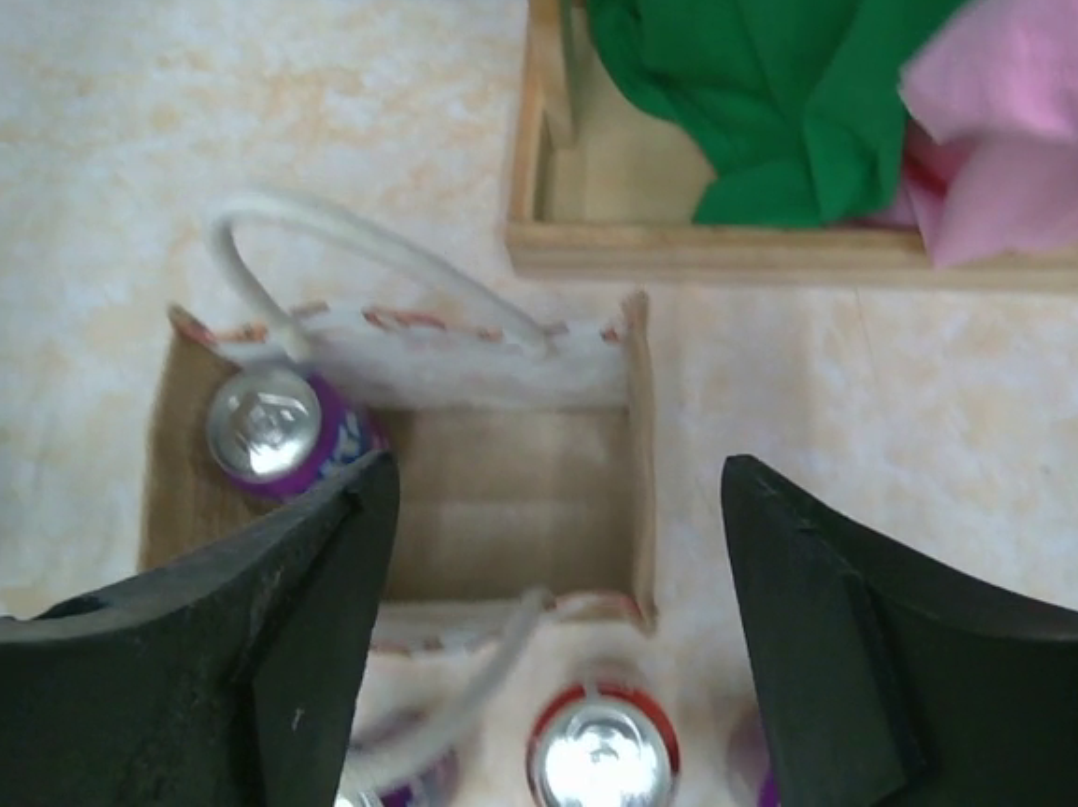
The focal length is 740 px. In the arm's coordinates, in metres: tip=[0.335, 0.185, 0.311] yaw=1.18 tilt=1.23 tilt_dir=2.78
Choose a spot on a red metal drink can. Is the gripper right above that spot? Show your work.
Red metal drink can: at (602, 750)
Where the gripper would land: (598, 577)
Offset right in the image ≈ 0.004 m
Offset up in the image ≈ -0.076 m
Image right, in the arm's axes = (cos(yaw), sin(yaw)) = (cos(1.18), sin(1.18)) = (0.381, 0.925)
Image up, in the arm's axes = (-sin(yaw), cos(yaw)) = (-0.925, 0.381)
Move = offset right · image right + offset up · image up = 0.004 · (0.381, 0.925) + (-0.076) · (-0.925, 0.381) = (0.072, -0.025) m
Target = tip + move = (0.335, 0.185) + (0.072, -0.025) = (0.407, 0.160) m
Distance to move = √(0.072² + (-0.025)²) = 0.076 m
Lined up (within 0.02 m)? 0.076 ≥ 0.02, so no
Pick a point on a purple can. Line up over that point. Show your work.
Purple can: at (283, 432)
Where the gripper would land: (598, 577)
Offset right in the image ≈ -0.144 m
Offset up in the image ≈ 0.055 m
Image right, in the arm's axes = (cos(yaw), sin(yaw)) = (cos(1.18), sin(1.18)) = (0.381, 0.925)
Image up, in the arm's axes = (-sin(yaw), cos(yaw)) = (-0.925, 0.381)
Move = offset right · image right + offset up · image up = -0.144 · (0.381, 0.925) + 0.055 · (-0.925, 0.381) = (-0.106, -0.112) m
Target = tip + move = (0.335, 0.185) + (-0.106, -0.112) = (0.229, 0.073) m
Distance to move = √((-0.106)² + (-0.112)²) = 0.154 m
Already lined up (within 0.02 m)? 0.154 ≥ 0.02, so no
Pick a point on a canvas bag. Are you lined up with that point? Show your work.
Canvas bag: at (518, 419)
Where the gripper would land: (598, 577)
Offset right in the image ≈ -0.048 m
Offset up in the image ≈ 0.093 m
Image right, in the arm's axes = (cos(yaw), sin(yaw)) = (cos(1.18), sin(1.18)) = (0.381, 0.925)
Image up, in the arm's axes = (-sin(yaw), cos(yaw)) = (-0.925, 0.381)
Move = offset right · image right + offset up · image up = -0.048 · (0.381, 0.925) + 0.093 · (-0.925, 0.381) = (-0.104, -0.009) m
Target = tip + move = (0.335, 0.185) + (-0.104, -0.009) = (0.231, 0.176) m
Distance to move = √((-0.104)² + (-0.009)²) = 0.104 m
Lined up (within 0.02 m)? 0.104 ≥ 0.02, so no
